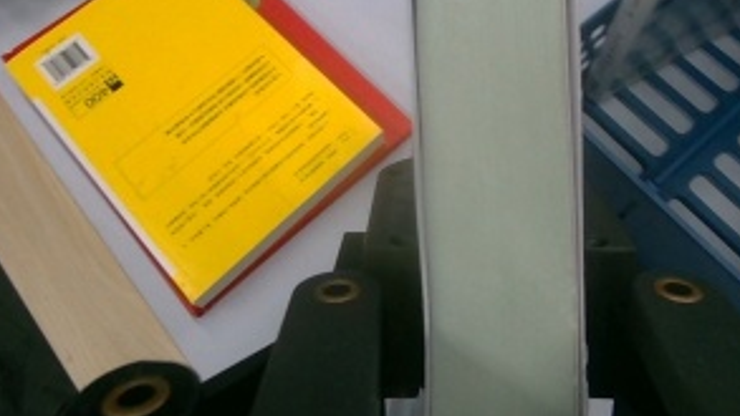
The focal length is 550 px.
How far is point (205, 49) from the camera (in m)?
0.361
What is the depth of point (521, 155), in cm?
6.9
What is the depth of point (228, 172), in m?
0.329
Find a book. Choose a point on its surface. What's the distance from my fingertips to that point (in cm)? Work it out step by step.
Where the fingertips would meet: at (466, 196), depth ~ 11.2 cm
Book: at (220, 122), depth ~ 34.1 cm
Ahead = object depth - fingertip depth = 34.1 - 11.2 = 22.9 cm
Right of the fingertips ~ -13.5 cm
Down from the fingertips ~ -3.3 cm
Distance = sqrt(ahead**2 + right**2 + down**2) = sqrt(22.9**2 + (-13.5)**2 + (-3.3)**2) = 26.8 cm
